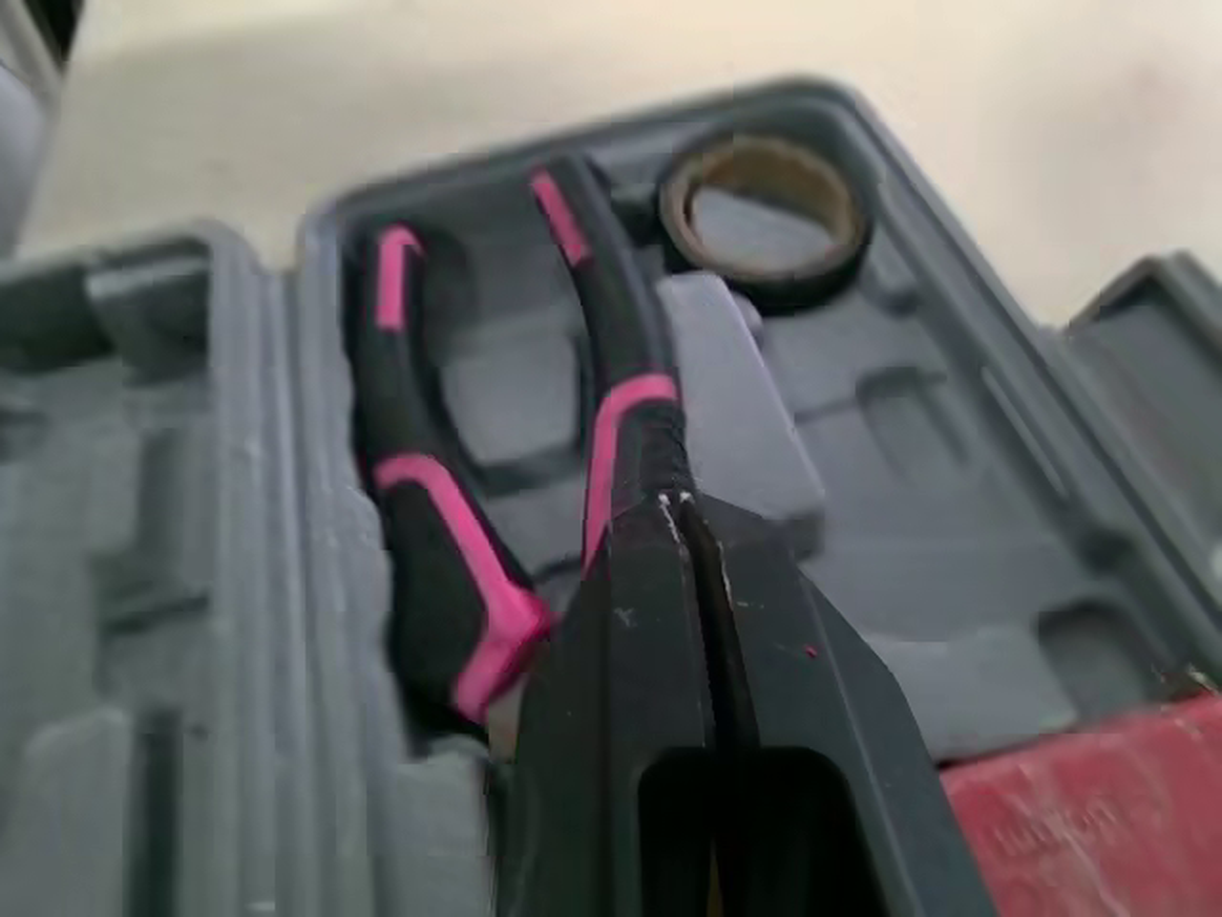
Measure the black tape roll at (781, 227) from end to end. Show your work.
Physical span ≈ 4.3 cm
Endpoints: (667, 172), (858, 265)
Span in pixels = √((858 − 667)² + (265 − 172)²) = 212 px
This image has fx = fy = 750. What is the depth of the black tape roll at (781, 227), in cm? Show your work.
Distance from the camera = focal length × physical span ÷ span in pixels = 750 × 4.3 ÷ 212 = 15.2 cm
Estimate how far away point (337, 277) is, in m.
0.142
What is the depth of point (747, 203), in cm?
14.9
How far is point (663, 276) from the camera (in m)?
0.146
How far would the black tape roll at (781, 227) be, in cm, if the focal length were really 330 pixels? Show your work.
Distance from the camera = focal length × physical span ÷ span in pixels = 330 × 4.3 ÷ 212 = 6.7 cm
